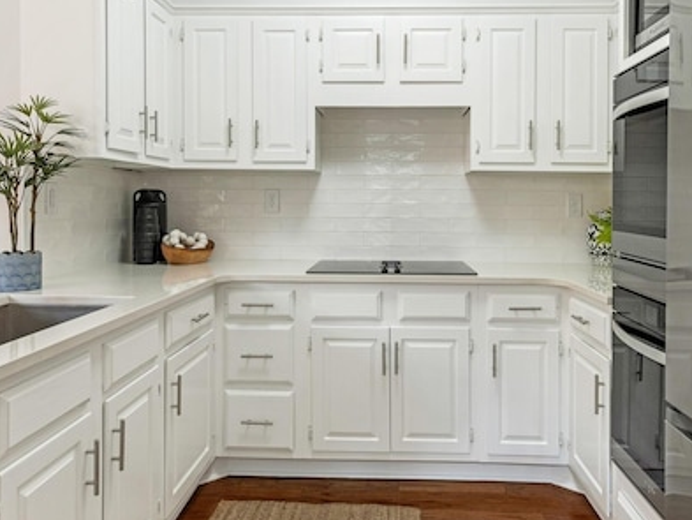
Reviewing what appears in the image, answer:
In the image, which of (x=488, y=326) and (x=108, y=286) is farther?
(x=488, y=326)

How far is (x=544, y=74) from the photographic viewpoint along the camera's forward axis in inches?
135

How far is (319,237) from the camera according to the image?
3.82 metres

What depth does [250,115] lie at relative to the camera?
3.52 meters

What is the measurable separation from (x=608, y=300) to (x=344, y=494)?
1.44m

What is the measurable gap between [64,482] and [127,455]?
1.39 ft

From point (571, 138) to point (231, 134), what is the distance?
1.67 m

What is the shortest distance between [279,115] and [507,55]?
1160 mm

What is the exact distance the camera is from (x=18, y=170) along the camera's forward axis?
2.48 m

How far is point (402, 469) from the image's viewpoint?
334cm

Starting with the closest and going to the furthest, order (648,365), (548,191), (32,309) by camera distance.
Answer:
1. (648,365)
2. (32,309)
3. (548,191)

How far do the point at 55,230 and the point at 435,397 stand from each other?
1.80 meters

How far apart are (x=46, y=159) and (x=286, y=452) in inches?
64.9

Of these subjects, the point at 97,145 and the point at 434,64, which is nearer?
the point at 97,145

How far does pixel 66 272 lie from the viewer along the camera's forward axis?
3.00 meters

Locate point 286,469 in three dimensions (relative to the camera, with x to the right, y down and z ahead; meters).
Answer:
(-0.28, 0.96, 3.34)

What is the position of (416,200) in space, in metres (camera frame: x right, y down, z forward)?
(0.37, -0.32, 3.80)

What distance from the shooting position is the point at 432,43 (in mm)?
3462

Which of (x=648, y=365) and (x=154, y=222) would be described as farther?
(x=154, y=222)

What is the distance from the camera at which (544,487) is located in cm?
326

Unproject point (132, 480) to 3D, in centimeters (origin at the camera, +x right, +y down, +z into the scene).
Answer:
(-65, 67, 219)

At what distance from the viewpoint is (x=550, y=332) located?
3.20 meters

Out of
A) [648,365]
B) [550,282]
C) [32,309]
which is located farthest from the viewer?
[550,282]
